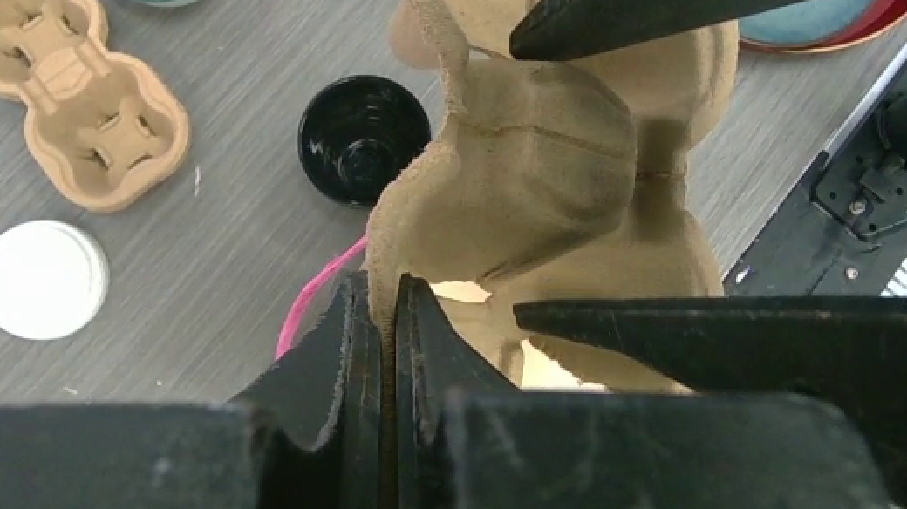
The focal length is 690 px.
The approach-axis offset between the TCP and the round white plastic cup lid @ (42, 271) is 20cm.
Aligning the TCP with the round white plastic cup lid @ (42, 271) requires a shift to the left.
The separation between the fingertips and the black cup measures 35cm.
